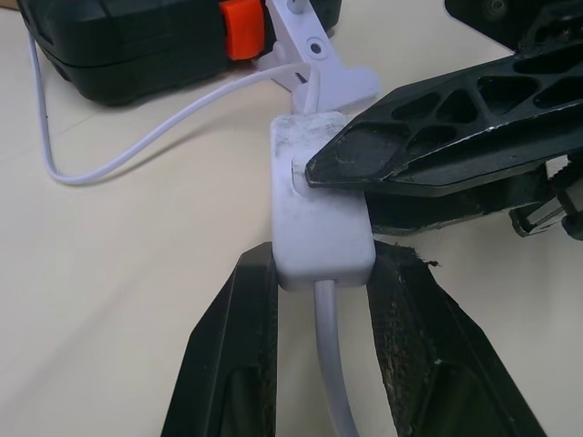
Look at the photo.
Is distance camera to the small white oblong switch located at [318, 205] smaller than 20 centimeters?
yep
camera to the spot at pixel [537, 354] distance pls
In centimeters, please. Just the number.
14.8
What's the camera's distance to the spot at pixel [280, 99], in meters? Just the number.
0.271
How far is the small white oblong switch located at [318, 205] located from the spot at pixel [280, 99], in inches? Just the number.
8.1
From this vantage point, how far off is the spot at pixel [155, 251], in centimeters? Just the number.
18.1
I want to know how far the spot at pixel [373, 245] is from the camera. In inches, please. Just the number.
3.3
